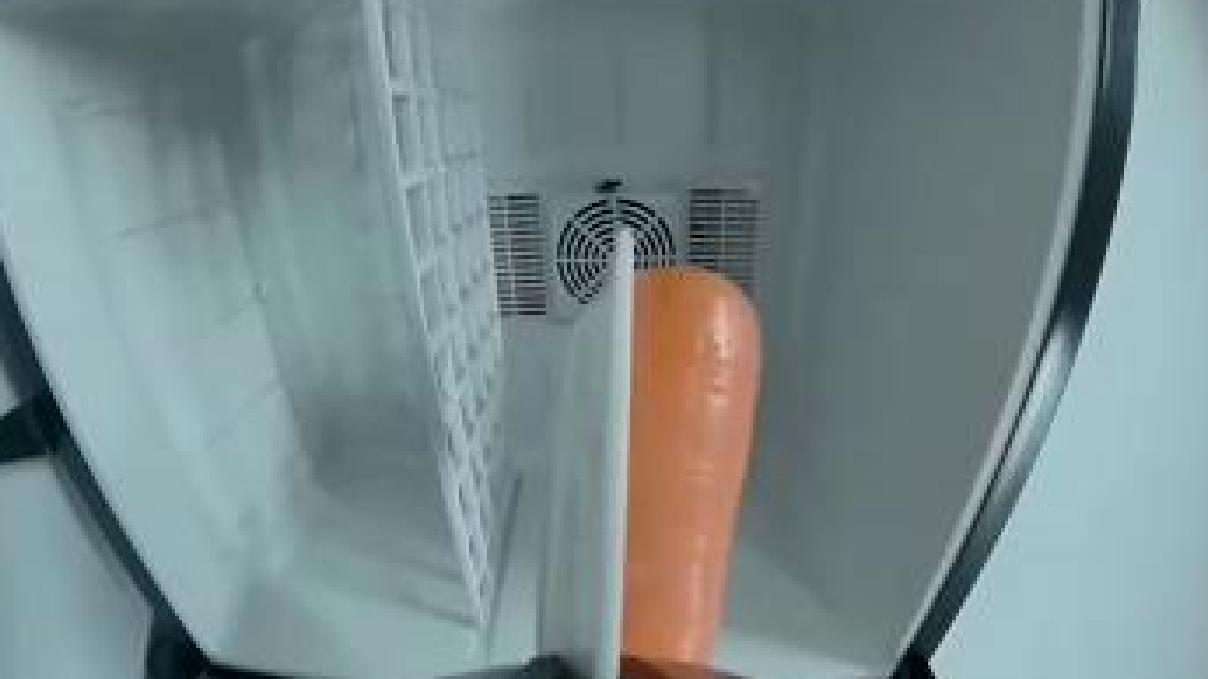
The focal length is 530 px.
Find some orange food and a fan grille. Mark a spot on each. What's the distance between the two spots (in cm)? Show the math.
Orange food: pixel (695, 379), depth ≈ 12.7 cm
Fan grille: pixel (586, 243), depth ≈ 35.4 cm
Offset across the image ≈ 10.4 cm
Depth offset = 35.4 − 12.7 = 22.7 cm
Total distance = √(offset across the image² + depth offset²) = √(10.4² + 22.7²) = 25.0 cm
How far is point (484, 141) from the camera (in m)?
0.325
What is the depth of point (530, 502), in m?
0.387
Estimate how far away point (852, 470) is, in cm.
28.2
